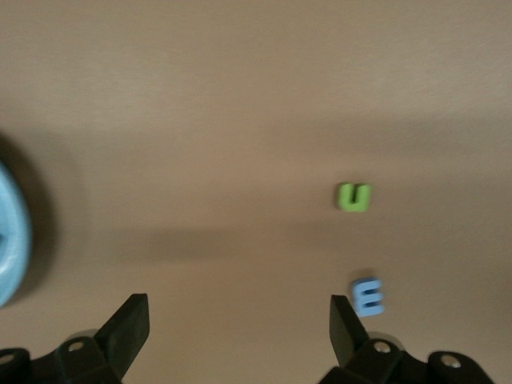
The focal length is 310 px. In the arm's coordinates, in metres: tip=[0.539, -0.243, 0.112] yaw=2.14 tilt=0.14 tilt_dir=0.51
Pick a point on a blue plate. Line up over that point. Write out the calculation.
Blue plate: pixel (14, 219)
Spot straight below the gripper: (248, 234)
Gap right in the image: about -0.186 m
Gap up in the image: about 0.026 m
Image right, in the arm's axes = (cos(yaw), sin(yaw)) = (cos(2.14), sin(2.14)) = (-0.539, 0.842)
Image up, in the arm's axes = (-sin(yaw), cos(yaw)) = (-0.842, -0.539)
Move = gap right * image right + gap up * image up = -0.186 * (-0.539, 0.842) + 0.026 * (-0.842, -0.539) = (0.078, -0.171) m
New position = tip + move = (0.539, -0.243) + (0.078, -0.171) = (0.617, -0.414) m
Length of the move = sqrt(0.078^2 + (-0.171)^2) = 0.188 m
Lined up before the move (within 0.02 m)? 0.188 >= 0.02, so no
